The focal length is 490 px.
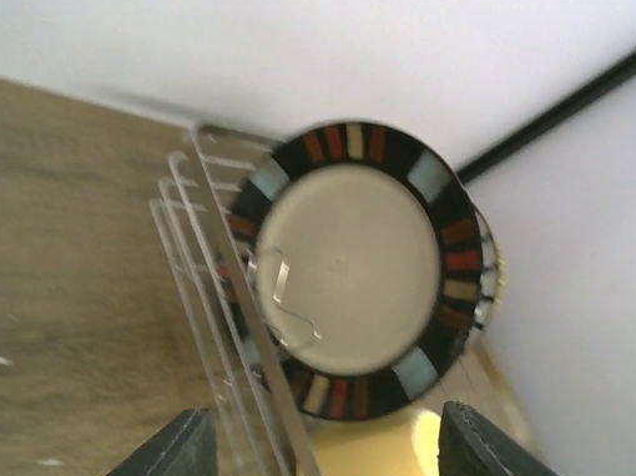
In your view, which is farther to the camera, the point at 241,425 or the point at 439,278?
the point at 241,425

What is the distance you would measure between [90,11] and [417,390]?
37.3 cm

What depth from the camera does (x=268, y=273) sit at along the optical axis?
399 millimetres

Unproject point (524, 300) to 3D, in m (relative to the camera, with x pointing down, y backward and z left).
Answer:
(0.111, -0.847, -0.363)

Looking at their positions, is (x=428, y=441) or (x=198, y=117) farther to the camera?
(x=198, y=117)

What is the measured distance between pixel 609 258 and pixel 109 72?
0.753 meters

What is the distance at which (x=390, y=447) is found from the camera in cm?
32.7

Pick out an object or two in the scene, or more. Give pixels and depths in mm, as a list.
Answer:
- dark-rimmed plate [352, 267]: 372 mm

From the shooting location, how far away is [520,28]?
59.5 centimetres

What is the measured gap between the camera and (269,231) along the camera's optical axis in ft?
1.337

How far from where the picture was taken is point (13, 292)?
0.320 m

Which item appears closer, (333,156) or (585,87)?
(333,156)

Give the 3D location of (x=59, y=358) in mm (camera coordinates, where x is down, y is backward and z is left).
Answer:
(79, -318, 170)

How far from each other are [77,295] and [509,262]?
2.397ft

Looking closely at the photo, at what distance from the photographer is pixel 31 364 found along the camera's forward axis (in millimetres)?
305

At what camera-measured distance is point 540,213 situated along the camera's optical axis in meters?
0.842

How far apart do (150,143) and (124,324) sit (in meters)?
0.200

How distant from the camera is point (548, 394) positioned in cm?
80.8
